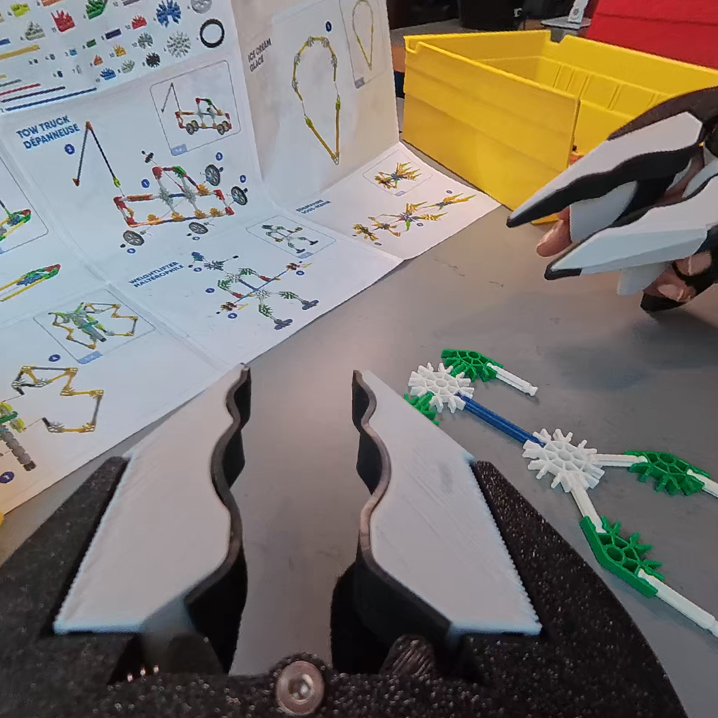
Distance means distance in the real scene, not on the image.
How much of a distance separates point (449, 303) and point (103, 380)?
0.819 feet

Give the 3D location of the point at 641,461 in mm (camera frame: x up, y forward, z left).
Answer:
(-56, 238, -145)

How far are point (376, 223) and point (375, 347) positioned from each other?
184mm

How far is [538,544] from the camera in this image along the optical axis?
0.076 metres

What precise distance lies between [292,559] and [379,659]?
0.173 ft

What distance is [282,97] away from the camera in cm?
41.6

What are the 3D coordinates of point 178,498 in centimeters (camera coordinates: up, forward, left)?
(-2.8, 7.8, 3.6)

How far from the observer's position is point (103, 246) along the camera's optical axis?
0.346 metres

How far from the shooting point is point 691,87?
51.9cm

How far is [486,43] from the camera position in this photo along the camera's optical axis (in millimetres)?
612

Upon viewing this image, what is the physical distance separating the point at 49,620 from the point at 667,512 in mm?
261

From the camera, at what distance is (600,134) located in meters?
0.594

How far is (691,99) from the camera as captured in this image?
275mm

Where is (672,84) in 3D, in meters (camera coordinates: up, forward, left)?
(0.275, 0.533, -0.317)

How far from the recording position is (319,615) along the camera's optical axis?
161 mm

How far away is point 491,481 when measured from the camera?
9.1 cm
